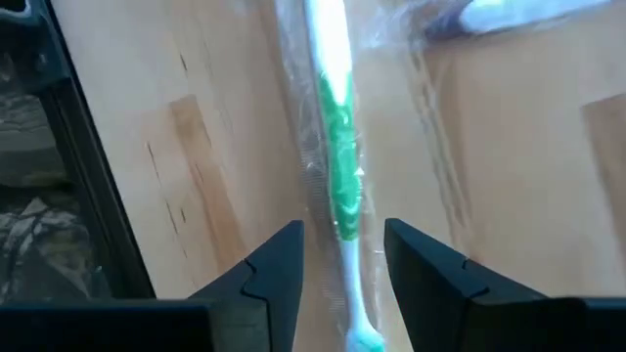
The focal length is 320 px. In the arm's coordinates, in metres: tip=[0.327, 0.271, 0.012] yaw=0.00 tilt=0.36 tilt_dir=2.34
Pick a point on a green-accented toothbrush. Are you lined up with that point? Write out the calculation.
Green-accented toothbrush: at (336, 167)
Where the gripper would land: (350, 229)
Error right in the image ≈ -0.005 m
Error up in the image ≈ 0.022 m
Image right, in the arm's axes = (cos(yaw), sin(yaw)) = (cos(0.00), sin(0.00)) = (1.000, 0.000)
Image up, in the arm's axes = (-sin(yaw), cos(yaw)) = (0.000, 1.000)
Move = error right * image right + error up * image up = -0.005 * (1.000, 0.000) + 0.022 * (0.000, 1.000) = (-0.005, 0.022) m
Goal = tip + move = (0.327, 0.271) + (-0.005, 0.022) = (0.322, 0.293) m
Distance to move = sqrt((-0.005)^2 + 0.022^2) = 0.023 m
Lined up (within 0.02 m)? 0.023 >= 0.02, so no
